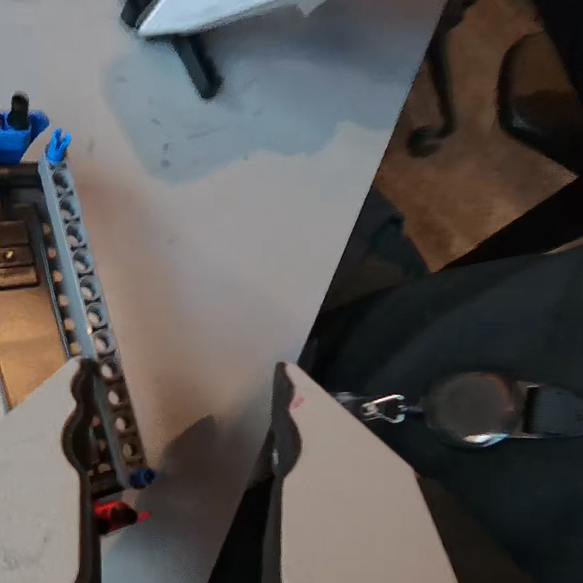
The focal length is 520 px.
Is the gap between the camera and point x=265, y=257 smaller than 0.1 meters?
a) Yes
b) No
b) No

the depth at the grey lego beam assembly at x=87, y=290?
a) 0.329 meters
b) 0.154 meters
b) 0.154 meters

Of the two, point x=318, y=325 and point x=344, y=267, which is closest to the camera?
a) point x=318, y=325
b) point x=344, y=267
a) point x=318, y=325

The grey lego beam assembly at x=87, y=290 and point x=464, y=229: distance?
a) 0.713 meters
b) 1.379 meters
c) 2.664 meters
b) 1.379 meters

